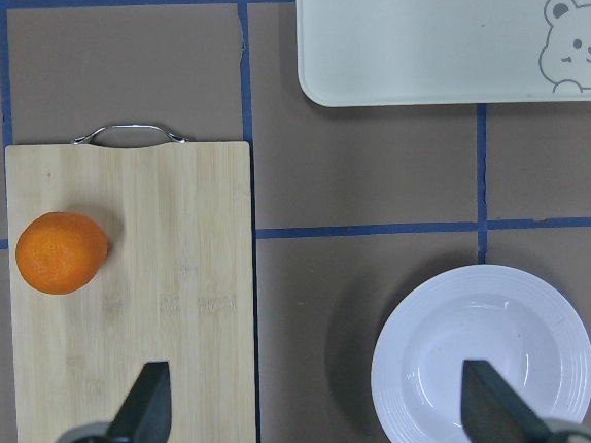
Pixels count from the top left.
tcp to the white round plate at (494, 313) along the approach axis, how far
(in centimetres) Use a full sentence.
The remaining forward travel before the fingers are even with the white round plate at (494, 313) is 32.5 centimetres.

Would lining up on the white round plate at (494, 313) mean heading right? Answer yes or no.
yes

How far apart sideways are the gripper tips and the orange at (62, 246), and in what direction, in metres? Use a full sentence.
Laterally, the orange at (62, 246) lies away from the gripper tips by 0.198 metres to the left.

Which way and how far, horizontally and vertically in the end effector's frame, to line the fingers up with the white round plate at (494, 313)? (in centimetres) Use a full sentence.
To center the white round plate at (494, 313) on the tool axis, the gripper moves 21.2 centimetres to the right and 9.5 centimetres down.

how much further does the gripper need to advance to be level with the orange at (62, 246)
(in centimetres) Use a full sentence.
The gripper's remaining advance to be level with the orange at (62, 246) is 25.1 centimetres.

